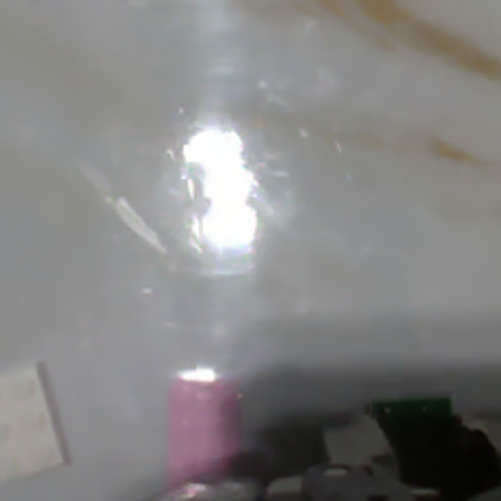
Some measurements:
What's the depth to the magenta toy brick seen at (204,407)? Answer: 22.1 centimetres
